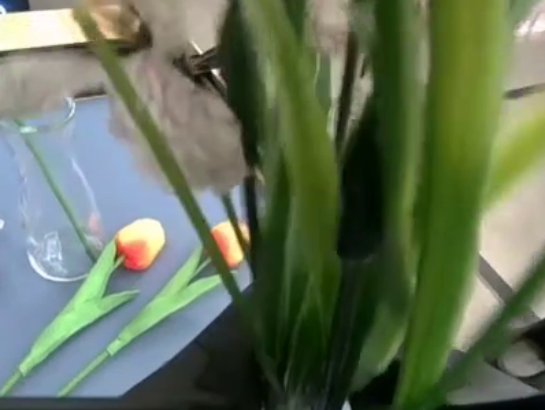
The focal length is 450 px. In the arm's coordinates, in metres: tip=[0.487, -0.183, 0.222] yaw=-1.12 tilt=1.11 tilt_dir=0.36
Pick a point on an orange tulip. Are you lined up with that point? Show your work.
Orange tulip: at (141, 235)
Where the gripper would land if lowered straight down: below the picture
Gap right in the picture ≈ -0.078 m
Gap up in the picture ≈ 0.170 m
Picture right, in the arm's axes = (cos(yaw), sin(yaw)) = (cos(-1.12), sin(-1.12)) = (0.436, -0.900)
Picture up, in the arm's axes = (-sin(yaw), cos(yaw)) = (0.900, 0.436)
Move = gap right × picture right + gap up × picture up = -0.078 × (0.436, -0.900) + 0.170 × (0.900, 0.436) = (0.119, 0.144) m
Target = tip + move = (0.487, -0.183) + (0.119, 0.144) = (0.606, -0.039) m
Length of the move = √(0.119² + 0.144²) = 0.187 m
Lined up (within 0.02 m)? 0.187 ≥ 0.02, so no
